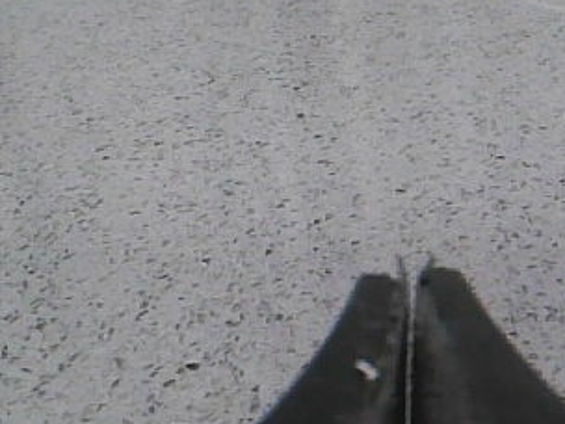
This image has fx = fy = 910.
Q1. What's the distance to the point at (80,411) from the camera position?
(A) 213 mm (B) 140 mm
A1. (A)

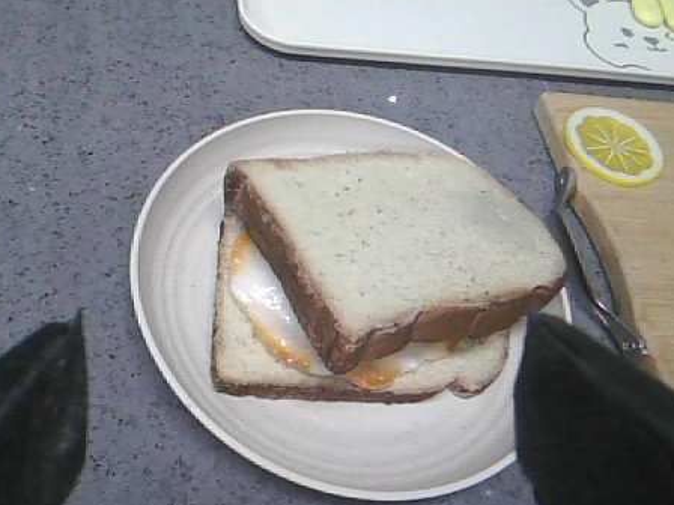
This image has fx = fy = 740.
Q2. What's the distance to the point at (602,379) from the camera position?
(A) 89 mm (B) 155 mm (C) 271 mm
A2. (A)

